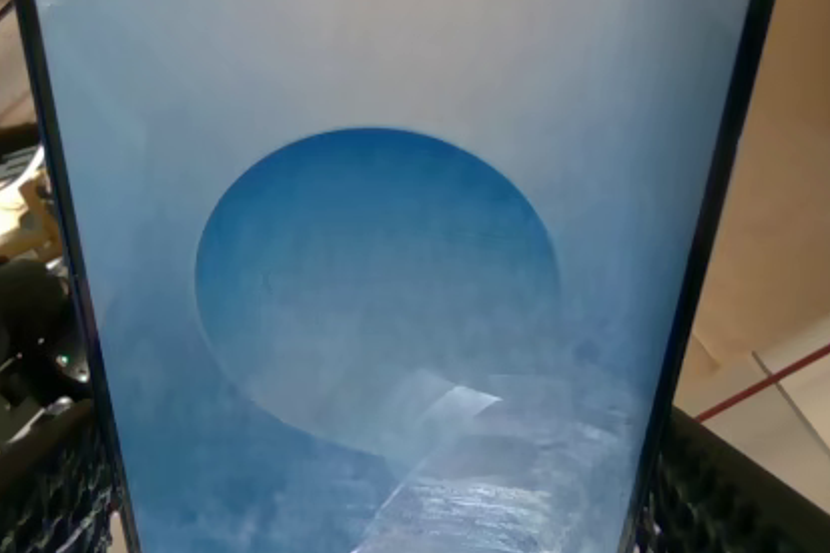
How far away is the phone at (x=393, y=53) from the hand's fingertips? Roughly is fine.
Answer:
0.06 m.
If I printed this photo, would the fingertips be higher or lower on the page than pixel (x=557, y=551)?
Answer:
Higher.
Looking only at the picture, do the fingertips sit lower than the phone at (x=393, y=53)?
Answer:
Yes.
